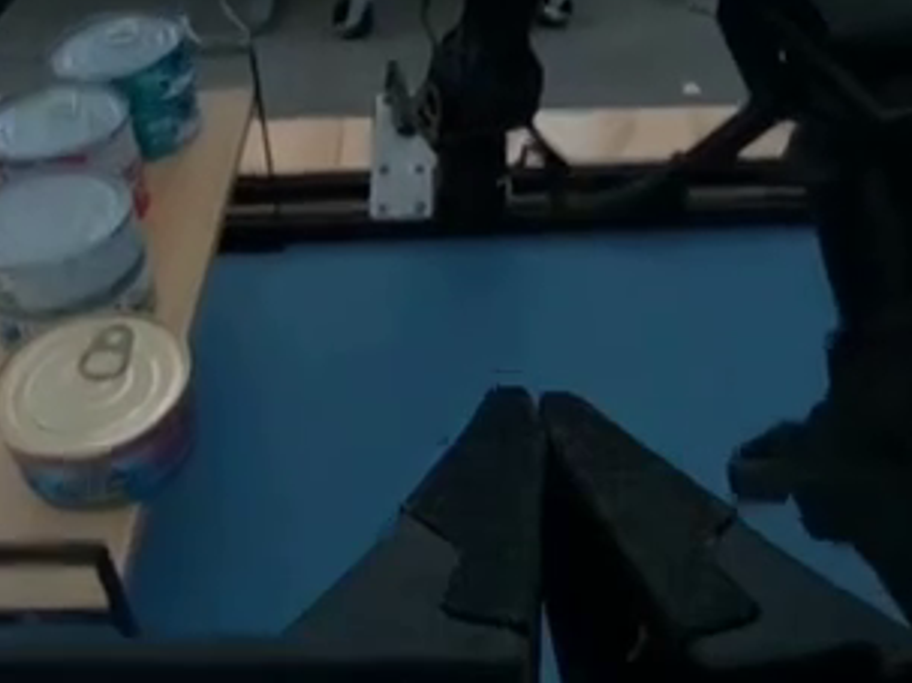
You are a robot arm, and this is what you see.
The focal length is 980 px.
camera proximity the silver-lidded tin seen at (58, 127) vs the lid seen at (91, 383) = lid
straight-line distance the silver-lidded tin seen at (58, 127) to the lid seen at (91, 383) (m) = 0.185
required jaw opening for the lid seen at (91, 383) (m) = 0.082
